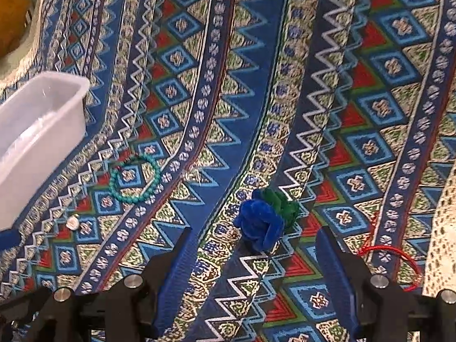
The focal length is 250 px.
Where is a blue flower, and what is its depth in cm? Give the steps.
Location: (258, 221)
Endpoints: (242, 202), (275, 243)
Size in pixels = sqrt((275 - 242)**2 + (243 - 202)**2) = 53 px
Actual size ~ 3.6 cm
Distance from the camera = focal length * actual size / size in pixels = 250 * 3.6 / 53 = 17.0 cm
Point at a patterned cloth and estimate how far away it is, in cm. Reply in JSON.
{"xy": [302, 45], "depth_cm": 19.5}
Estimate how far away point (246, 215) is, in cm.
16.4
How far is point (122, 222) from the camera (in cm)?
20.2
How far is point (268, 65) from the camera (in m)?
0.215
